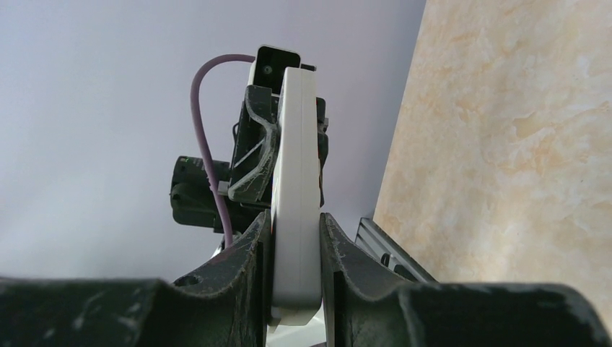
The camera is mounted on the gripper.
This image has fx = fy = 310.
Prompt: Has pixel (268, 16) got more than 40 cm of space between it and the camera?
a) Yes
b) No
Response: a

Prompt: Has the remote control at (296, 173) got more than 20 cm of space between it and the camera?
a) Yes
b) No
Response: b

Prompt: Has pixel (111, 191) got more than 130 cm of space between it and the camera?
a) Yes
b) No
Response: b

